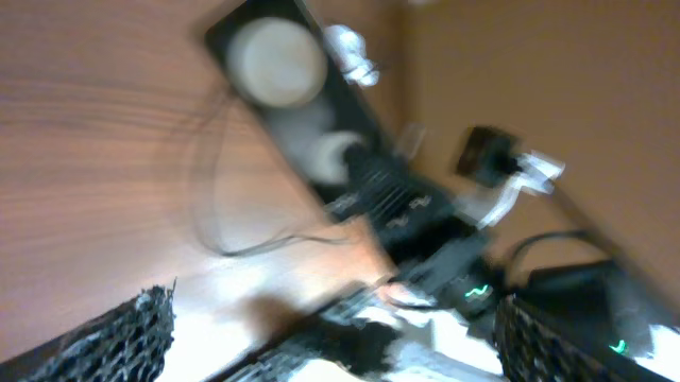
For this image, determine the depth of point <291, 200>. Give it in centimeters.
Roughly 57.0 cm.
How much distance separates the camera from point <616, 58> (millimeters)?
725 mm, roughly.
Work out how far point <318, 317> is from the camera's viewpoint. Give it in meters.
0.608 m or so.
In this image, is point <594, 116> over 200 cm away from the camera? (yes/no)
no
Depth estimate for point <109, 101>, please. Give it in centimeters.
Maybe 34.4 cm.
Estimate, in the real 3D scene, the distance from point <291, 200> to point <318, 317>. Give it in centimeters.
Estimated: 21.6 cm.
